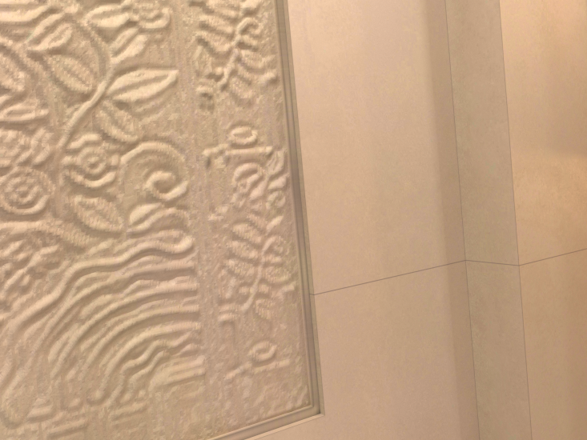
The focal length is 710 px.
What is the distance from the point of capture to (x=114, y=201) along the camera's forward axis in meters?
1.20

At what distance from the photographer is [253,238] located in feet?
4.40

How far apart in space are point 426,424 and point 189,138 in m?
0.81

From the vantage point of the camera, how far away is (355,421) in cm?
146

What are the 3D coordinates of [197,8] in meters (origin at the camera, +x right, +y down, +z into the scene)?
(-0.17, -0.38, 1.27)

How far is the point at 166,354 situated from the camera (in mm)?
1256

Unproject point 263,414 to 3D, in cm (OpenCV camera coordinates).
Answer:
(-6, 37, 136)

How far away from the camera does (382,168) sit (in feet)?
4.84

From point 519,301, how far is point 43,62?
3.42ft

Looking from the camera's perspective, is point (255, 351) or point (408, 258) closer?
point (255, 351)

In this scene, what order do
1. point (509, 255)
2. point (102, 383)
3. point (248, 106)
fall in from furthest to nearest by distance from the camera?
point (509, 255) → point (248, 106) → point (102, 383)

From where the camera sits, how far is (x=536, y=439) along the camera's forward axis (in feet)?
5.03

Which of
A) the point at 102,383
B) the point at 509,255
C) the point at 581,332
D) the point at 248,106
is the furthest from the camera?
the point at 581,332

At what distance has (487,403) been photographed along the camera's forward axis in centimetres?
162

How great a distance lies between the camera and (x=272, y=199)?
1.36 metres

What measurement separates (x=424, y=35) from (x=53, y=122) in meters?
0.82

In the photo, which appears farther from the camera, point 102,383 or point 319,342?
point 319,342

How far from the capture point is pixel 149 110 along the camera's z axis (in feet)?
4.01

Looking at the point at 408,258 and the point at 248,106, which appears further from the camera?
the point at 408,258

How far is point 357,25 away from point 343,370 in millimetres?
700

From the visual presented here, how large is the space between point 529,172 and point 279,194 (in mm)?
551

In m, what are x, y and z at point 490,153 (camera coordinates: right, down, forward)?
(0.42, -0.14, 1.52)

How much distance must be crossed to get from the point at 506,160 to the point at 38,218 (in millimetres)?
929
